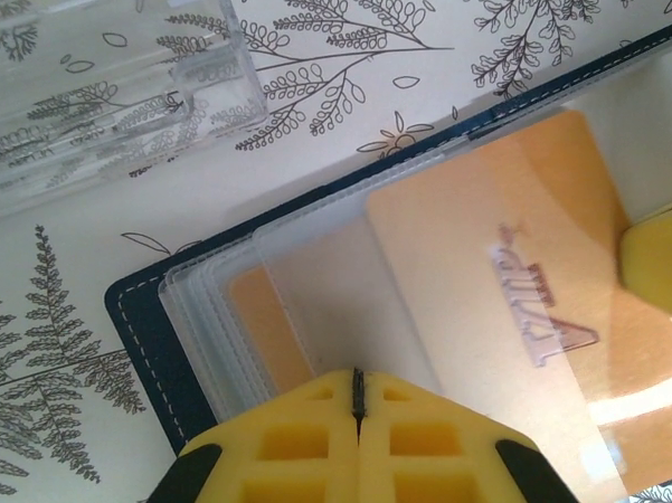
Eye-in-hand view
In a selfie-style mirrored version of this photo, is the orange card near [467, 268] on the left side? yes
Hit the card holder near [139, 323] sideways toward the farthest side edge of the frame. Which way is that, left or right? right
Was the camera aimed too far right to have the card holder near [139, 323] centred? yes
